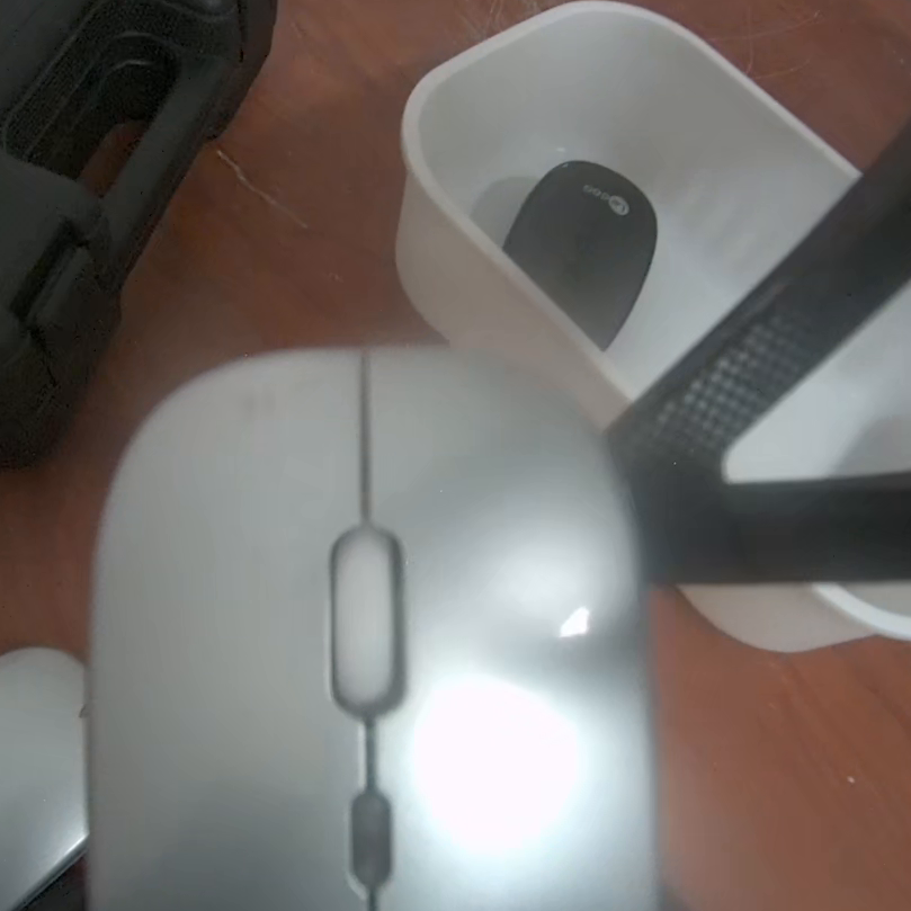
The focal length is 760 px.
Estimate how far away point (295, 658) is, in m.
0.065
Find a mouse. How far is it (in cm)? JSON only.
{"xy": [377, 792], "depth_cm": 6.3}
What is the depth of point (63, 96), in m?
0.259
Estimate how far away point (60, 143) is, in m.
0.262
